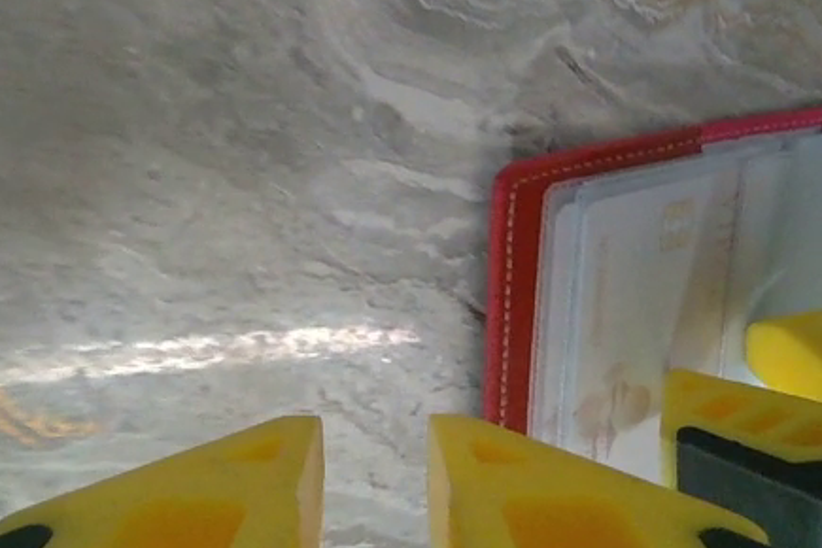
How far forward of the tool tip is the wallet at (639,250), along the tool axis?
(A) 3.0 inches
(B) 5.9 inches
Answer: (A)
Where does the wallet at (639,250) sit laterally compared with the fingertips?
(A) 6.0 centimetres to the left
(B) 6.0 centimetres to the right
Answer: (B)
